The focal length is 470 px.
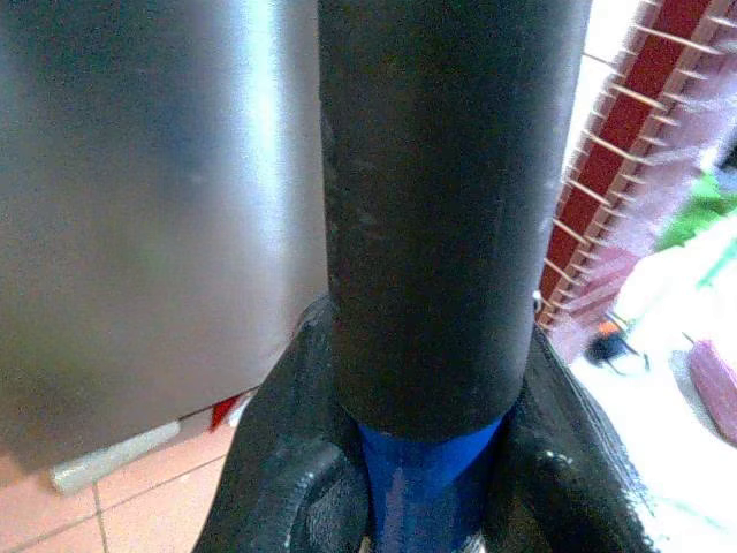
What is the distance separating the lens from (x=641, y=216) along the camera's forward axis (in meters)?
0.461

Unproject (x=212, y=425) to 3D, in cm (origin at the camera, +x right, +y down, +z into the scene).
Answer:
(-29.2, 29.1, 88.1)

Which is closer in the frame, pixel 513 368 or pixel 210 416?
pixel 513 368

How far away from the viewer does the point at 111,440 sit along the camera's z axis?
774mm

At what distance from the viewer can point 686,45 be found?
0.343 m

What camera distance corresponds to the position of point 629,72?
0.384 m

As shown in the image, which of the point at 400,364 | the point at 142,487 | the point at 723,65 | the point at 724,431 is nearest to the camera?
the point at 400,364

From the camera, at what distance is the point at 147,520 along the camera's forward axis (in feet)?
2.485

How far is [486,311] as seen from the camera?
5.4 cm

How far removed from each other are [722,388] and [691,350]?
158mm

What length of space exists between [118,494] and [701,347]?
1.258 metres

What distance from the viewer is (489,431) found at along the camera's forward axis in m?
0.061

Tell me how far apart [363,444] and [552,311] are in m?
0.501

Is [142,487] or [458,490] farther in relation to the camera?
[142,487]

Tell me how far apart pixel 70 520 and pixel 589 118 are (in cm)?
92.2

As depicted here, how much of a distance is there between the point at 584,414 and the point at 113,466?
92.4 cm

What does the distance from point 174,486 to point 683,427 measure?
1027mm

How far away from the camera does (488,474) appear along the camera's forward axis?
0.214 feet

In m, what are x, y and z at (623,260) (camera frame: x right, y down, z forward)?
(0.287, -0.012, 0.518)

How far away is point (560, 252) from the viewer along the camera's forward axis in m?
0.491

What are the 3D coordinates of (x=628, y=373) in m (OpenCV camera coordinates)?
(0.615, 0.239, 1.088)

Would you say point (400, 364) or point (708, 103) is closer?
point (400, 364)

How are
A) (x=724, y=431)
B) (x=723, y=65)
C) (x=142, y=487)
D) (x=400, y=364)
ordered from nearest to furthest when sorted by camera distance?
1. (x=400, y=364)
2. (x=723, y=65)
3. (x=142, y=487)
4. (x=724, y=431)
